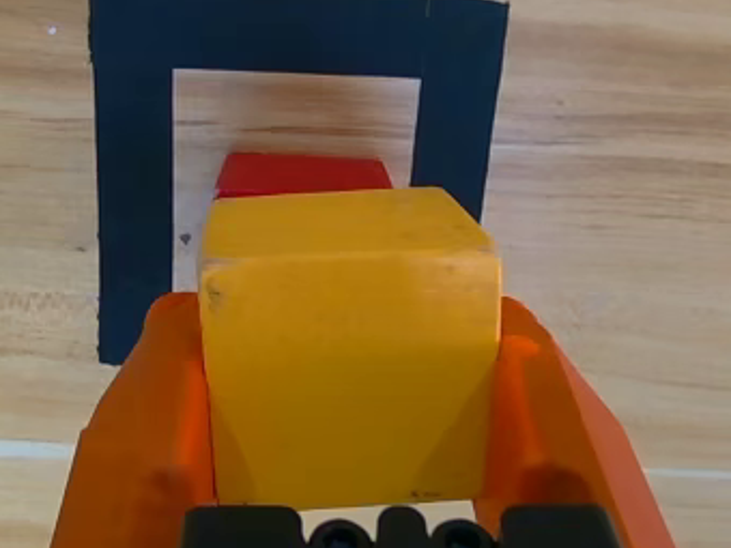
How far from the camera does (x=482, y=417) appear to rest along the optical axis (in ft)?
0.405

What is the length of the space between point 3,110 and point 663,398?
199 millimetres

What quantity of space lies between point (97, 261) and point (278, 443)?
122 mm

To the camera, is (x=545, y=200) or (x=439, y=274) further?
(x=545, y=200)

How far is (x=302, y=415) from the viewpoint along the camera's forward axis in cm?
11.9

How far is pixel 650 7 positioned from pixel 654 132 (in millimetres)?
31

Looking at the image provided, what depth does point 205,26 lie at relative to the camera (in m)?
0.205

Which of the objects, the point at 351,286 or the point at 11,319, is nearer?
the point at 351,286

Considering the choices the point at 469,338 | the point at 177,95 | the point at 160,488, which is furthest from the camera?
the point at 177,95

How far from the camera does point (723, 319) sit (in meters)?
0.243

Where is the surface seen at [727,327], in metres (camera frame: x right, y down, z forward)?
(0.102, 0.015, 0.244)

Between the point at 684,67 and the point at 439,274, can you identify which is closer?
the point at 439,274

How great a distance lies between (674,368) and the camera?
0.813ft

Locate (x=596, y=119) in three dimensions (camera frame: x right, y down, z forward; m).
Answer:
(0.059, -0.040, 0.221)

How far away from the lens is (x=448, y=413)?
0.122m

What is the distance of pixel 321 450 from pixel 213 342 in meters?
0.023

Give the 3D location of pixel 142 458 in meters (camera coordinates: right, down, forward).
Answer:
(-0.026, 0.022, 0.098)

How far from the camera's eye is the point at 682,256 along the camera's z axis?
236 millimetres

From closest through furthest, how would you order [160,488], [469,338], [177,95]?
1. [160,488]
2. [469,338]
3. [177,95]

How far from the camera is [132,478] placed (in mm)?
95

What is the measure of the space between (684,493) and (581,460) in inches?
7.21

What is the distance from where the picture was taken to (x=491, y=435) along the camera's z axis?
0.403 ft

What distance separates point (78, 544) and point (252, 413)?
34mm
